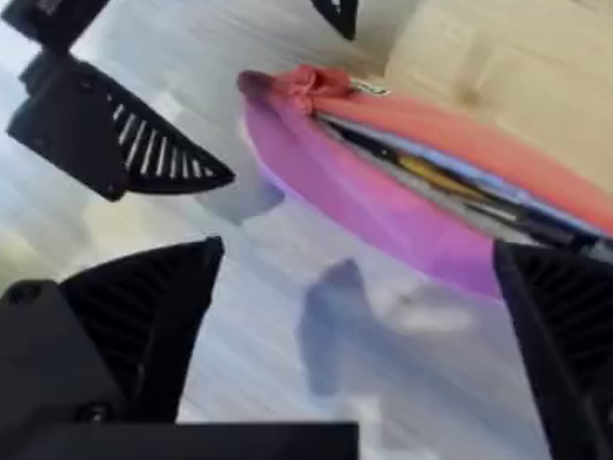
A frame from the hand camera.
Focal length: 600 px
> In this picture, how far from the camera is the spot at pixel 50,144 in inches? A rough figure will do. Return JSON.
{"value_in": 10}
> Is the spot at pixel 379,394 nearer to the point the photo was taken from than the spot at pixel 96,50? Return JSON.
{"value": true}
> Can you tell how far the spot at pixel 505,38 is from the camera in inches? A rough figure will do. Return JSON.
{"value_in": 14}
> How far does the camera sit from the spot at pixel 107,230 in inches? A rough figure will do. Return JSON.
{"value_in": 16}
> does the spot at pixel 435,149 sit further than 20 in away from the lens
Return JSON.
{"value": false}
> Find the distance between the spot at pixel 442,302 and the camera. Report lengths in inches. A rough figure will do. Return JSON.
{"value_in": 14}
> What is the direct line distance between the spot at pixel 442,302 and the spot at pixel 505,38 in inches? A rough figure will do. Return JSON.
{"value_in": 7}
